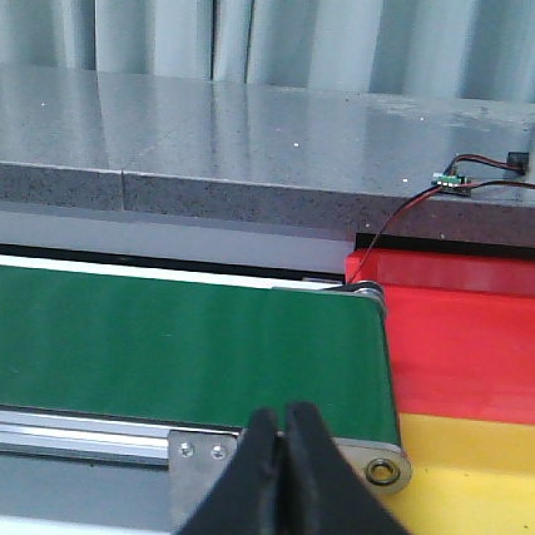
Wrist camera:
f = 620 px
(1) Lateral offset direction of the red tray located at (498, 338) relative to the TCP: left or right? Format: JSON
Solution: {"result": "right"}
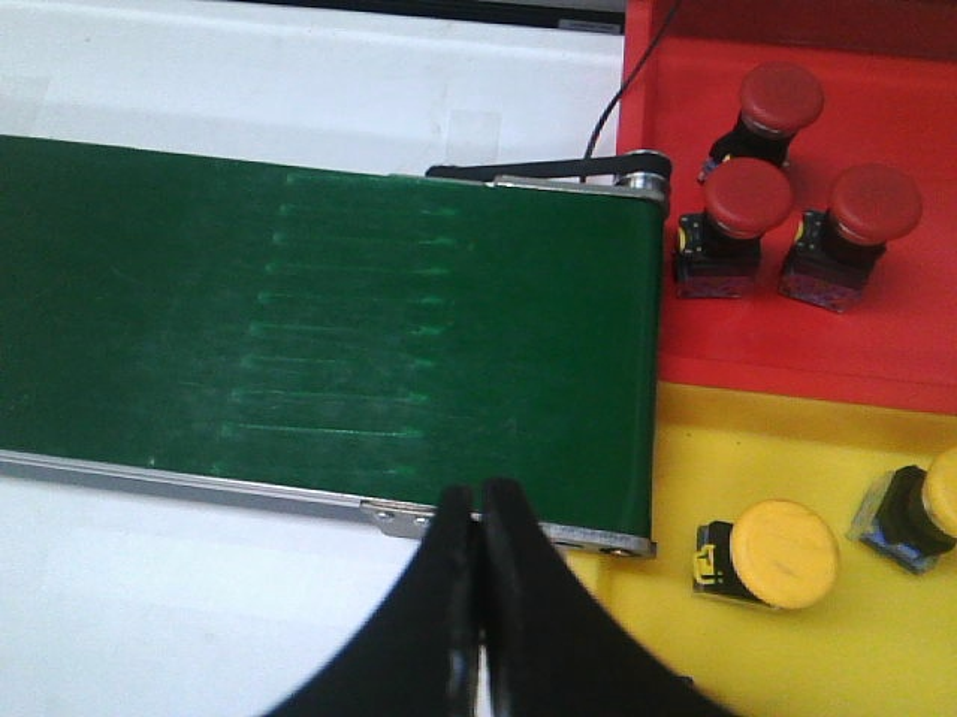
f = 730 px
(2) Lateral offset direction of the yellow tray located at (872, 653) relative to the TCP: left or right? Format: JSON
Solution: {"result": "right"}
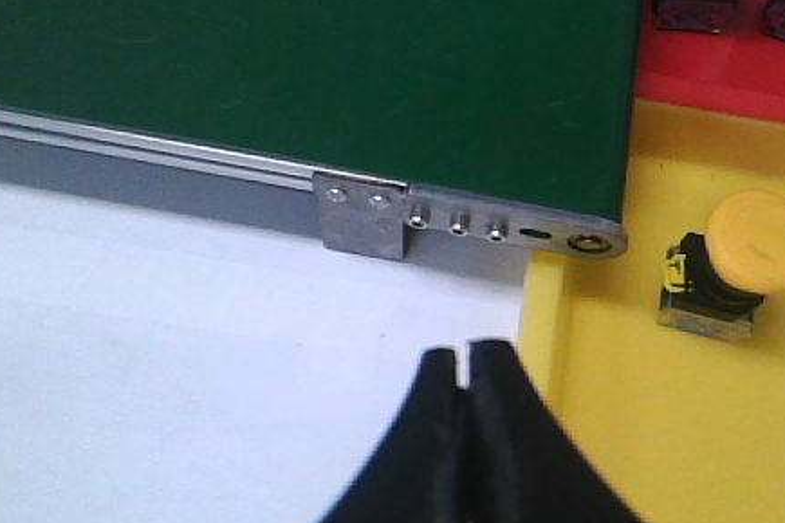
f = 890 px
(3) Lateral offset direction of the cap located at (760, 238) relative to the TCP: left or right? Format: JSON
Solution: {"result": "right"}
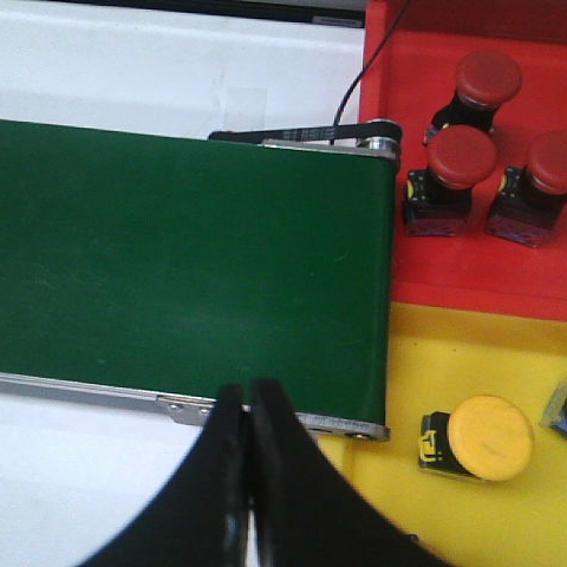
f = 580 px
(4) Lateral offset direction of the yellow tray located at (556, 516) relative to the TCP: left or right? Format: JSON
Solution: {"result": "right"}
